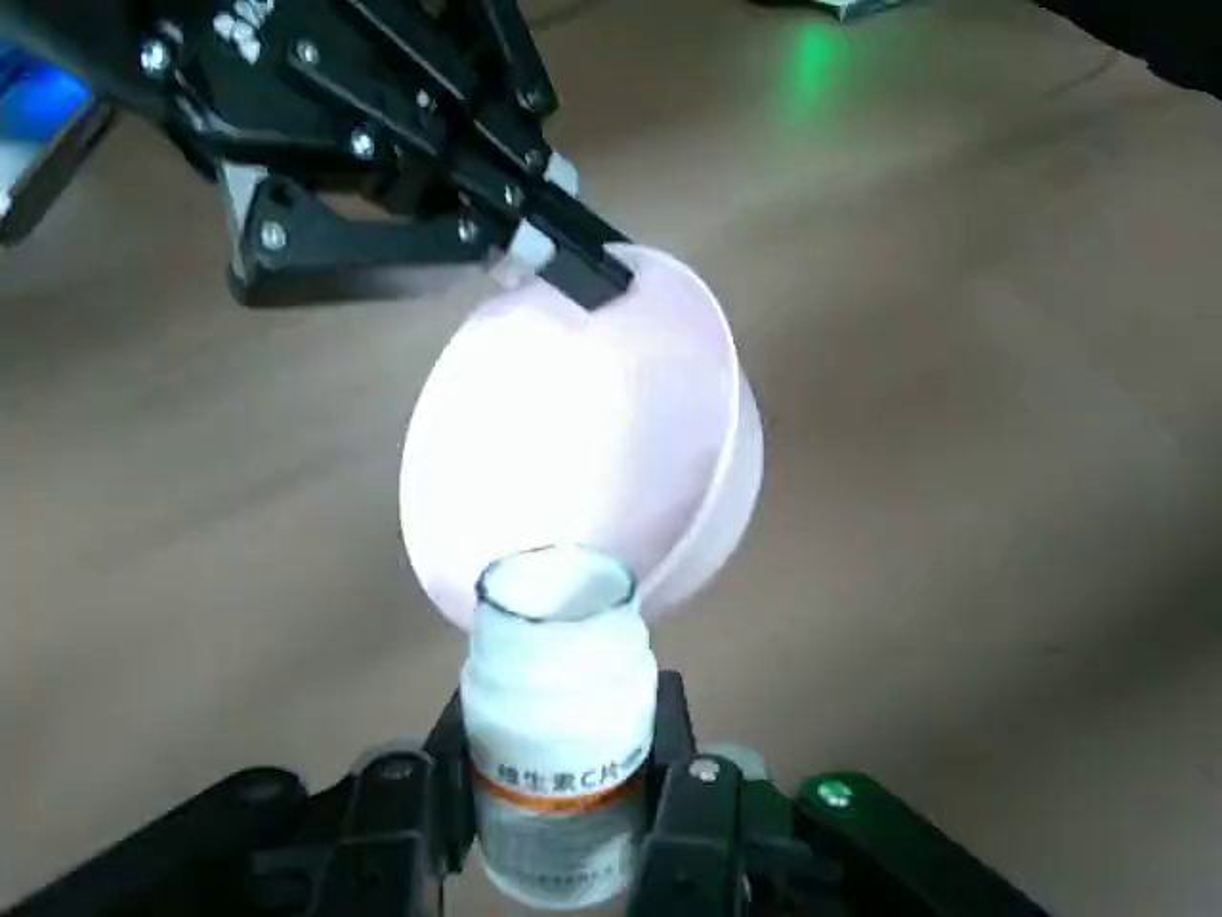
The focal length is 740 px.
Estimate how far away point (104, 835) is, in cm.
36.3
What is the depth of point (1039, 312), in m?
0.538
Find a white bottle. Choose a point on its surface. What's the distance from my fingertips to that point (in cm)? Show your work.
Where the fingertips would meet: pixel (575, 709), depth ~ 15.6 cm
White bottle: pixel (562, 667), depth ~ 10.9 cm
Forward = object depth - fingertip depth = 10.9 - 15.6 = -4.7 cm
Right of the fingertips ~ 0.1 cm
Down from the fingertips ~ -2.1 cm
Distance = sqrt(forward**2 + right**2 + down**2) = sqrt((-4.7)**2 + 0.1**2 + (-2.1)**2) = 5.1 cm
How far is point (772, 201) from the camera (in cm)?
60.1
